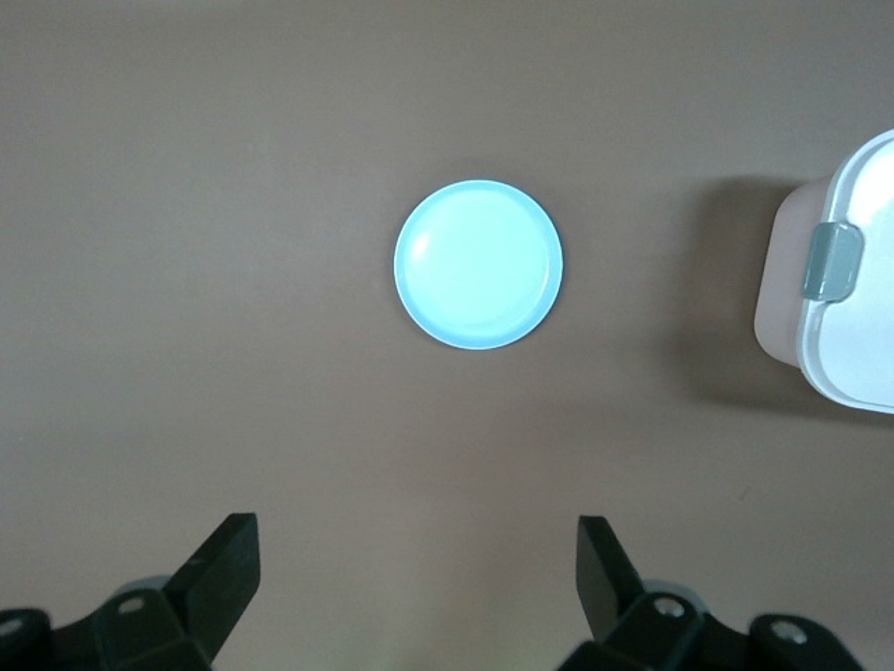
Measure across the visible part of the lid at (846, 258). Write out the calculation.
Real span ≈ 20.8 cm
Edges: (846, 160), (846, 404)
Apparent span = 404 - 160 = 244 px
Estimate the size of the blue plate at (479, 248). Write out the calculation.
Real span ≈ 18.6 cm
Edges: (394, 264), (562, 264)
Apparent span = 562 - 394 = 168 px
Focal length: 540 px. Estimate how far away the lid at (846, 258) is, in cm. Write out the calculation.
Distance = focal length · real span / apparent span = 540 · 20.8 / 244 = 46.0 cm
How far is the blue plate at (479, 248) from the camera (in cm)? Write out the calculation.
Distance = focal length · real span / apparent span = 540 · 18.6 / 168 = 59.8 cm
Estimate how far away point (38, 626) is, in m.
0.097
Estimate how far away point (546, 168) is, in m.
0.600
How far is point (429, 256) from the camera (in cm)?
61.0
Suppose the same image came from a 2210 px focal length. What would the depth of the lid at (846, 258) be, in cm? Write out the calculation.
Distance = focal length · real span / apparent span = 2210 · 20.8 / 244 = 188.4 cm
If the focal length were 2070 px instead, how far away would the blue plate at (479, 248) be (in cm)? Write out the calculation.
Distance = focal length · real span / apparent span = 2070 · 18.6 / 168 = 229.2 cm
